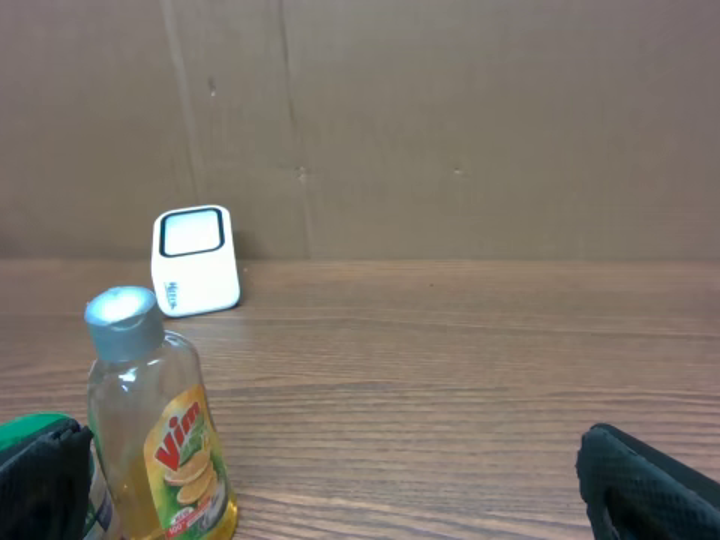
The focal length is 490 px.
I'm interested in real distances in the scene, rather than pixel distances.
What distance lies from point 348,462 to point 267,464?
56mm

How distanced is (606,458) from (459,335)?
15.19 inches

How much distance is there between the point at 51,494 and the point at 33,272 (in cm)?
74.0

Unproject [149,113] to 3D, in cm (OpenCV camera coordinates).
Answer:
(-27.1, -20.2, 61.4)

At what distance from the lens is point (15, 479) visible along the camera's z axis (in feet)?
0.227

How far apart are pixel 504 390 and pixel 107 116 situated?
58.8 centimetres

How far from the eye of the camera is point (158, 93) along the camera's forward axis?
1.973 ft

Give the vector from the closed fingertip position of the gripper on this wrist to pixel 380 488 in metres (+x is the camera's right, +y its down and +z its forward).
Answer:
(0.016, 0.106, 0.217)

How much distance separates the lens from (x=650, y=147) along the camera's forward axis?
536mm

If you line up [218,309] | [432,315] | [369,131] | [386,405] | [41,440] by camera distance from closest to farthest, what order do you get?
[41,440]
[386,405]
[432,315]
[218,309]
[369,131]

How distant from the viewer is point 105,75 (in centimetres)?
60.3

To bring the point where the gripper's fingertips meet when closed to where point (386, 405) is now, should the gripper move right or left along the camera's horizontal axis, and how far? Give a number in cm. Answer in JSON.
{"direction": "right", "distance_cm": 2.3}

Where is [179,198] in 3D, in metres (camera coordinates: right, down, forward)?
(-0.248, -0.098, 0.660)

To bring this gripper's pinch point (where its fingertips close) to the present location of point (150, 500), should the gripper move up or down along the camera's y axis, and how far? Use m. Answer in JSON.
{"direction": "down", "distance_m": 0.080}

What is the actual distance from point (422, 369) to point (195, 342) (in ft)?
0.744

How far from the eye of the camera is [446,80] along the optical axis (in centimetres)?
54.1

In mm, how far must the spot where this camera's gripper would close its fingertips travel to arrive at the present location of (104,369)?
169

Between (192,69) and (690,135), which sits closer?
(690,135)

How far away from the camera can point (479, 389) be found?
39.6 centimetres

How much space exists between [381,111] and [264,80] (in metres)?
0.145

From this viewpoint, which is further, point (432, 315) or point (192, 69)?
point (192, 69)

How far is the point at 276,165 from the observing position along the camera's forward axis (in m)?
0.616

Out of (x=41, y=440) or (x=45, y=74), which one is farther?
(x=45, y=74)

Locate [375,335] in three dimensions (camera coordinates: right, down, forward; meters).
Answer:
(0.015, 0.064, 0.478)

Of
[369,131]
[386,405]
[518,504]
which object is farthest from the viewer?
[369,131]

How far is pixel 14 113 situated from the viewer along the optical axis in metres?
0.650

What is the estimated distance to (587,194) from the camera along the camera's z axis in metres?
0.568
